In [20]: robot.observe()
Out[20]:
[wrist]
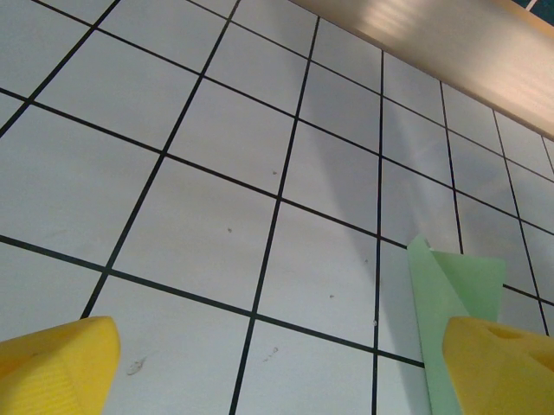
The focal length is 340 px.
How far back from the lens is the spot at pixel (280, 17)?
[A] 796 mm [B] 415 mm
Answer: B
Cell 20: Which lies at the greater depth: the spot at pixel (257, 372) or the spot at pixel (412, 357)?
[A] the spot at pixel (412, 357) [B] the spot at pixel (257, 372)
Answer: A
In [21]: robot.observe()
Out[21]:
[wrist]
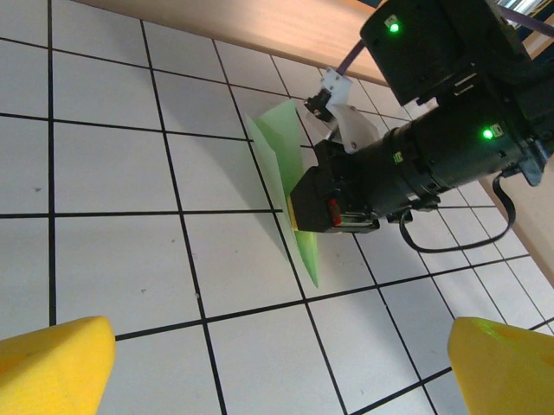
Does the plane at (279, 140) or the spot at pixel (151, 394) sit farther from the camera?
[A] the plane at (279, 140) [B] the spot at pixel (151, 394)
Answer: A
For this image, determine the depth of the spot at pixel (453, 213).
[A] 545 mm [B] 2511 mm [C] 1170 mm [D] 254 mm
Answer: A
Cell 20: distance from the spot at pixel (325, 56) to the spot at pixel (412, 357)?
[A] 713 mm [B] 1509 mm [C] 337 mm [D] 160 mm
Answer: C
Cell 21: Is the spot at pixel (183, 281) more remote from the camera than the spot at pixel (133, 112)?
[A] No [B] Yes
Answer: A
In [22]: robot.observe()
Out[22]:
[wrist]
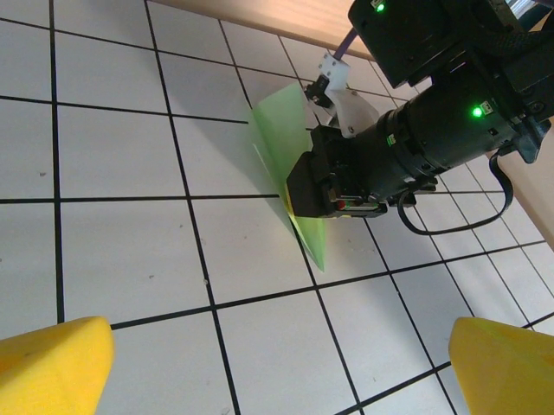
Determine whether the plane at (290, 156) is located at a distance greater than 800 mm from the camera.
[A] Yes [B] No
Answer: B
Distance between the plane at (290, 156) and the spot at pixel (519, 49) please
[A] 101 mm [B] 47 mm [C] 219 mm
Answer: C
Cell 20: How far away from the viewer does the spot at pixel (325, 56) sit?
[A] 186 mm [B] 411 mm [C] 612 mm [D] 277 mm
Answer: B
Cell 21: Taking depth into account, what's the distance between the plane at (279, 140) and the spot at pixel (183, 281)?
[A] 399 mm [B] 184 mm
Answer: B
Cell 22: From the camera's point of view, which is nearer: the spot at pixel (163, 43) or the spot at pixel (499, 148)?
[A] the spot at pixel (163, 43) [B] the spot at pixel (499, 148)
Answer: B
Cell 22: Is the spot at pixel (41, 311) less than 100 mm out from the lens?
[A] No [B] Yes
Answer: A
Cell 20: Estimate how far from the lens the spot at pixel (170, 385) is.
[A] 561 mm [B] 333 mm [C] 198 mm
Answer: C
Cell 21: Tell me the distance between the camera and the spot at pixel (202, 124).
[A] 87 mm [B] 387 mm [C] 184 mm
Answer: B
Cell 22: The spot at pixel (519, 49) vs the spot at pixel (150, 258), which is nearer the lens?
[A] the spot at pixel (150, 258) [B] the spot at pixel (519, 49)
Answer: B
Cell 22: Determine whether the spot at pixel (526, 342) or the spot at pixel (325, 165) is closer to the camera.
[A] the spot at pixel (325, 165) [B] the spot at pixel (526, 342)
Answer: B
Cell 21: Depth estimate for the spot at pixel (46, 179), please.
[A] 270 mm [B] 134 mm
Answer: A
